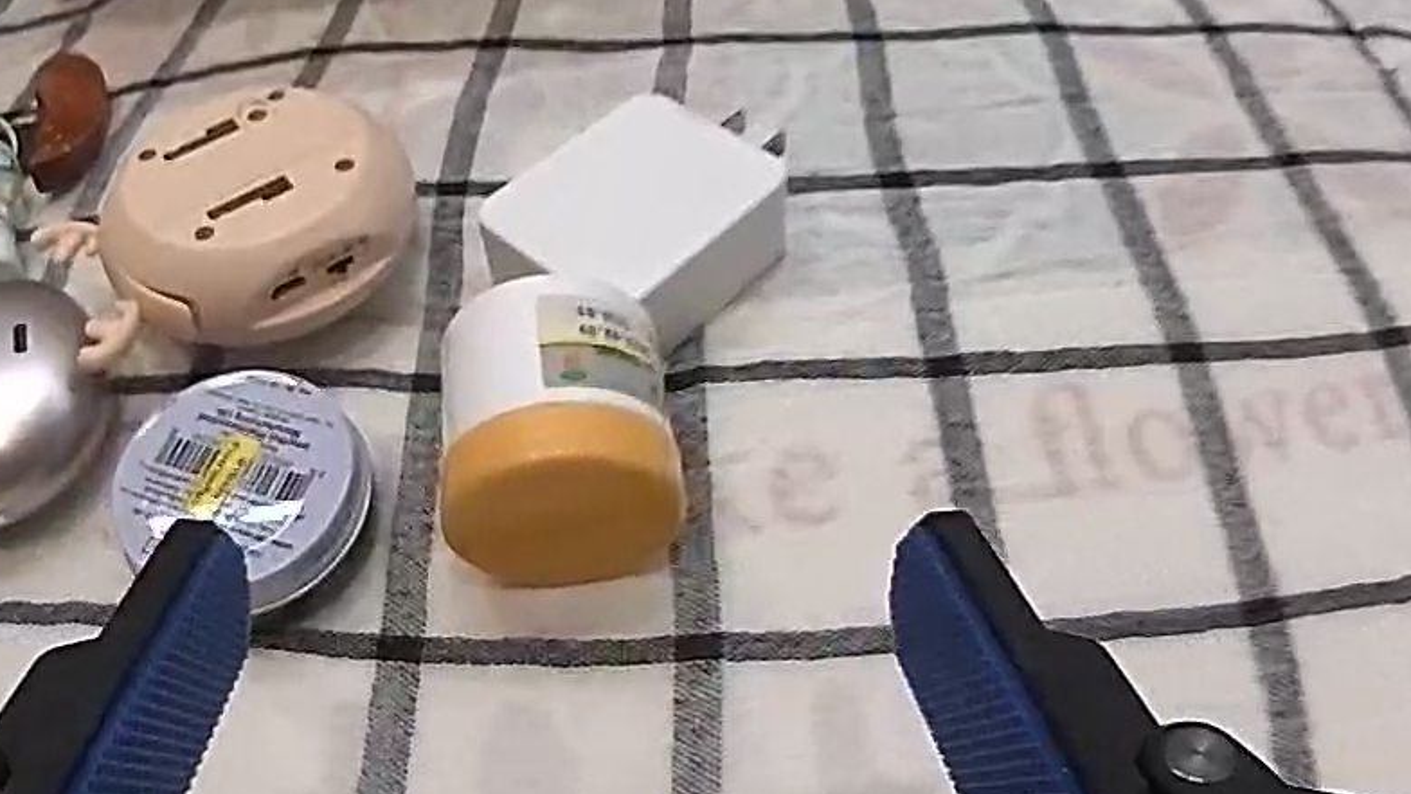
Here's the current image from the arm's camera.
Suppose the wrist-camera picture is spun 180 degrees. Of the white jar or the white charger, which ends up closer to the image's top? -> the white jar
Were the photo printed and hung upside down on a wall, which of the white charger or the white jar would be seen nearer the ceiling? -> the white jar
